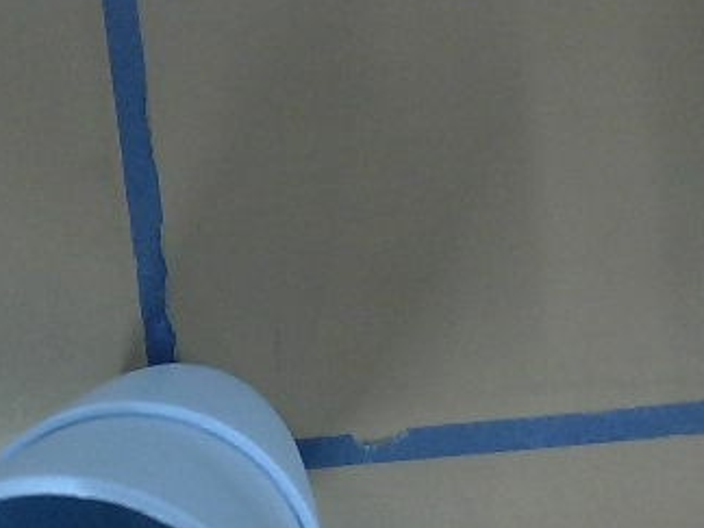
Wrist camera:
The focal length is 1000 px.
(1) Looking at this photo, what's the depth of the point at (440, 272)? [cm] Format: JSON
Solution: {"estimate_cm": 29.4}
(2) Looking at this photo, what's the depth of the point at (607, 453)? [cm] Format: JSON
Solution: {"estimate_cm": 30.1}
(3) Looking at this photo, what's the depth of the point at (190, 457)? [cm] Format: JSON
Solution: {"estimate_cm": 18.1}
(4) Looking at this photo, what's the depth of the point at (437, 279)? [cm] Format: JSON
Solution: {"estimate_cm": 29.4}
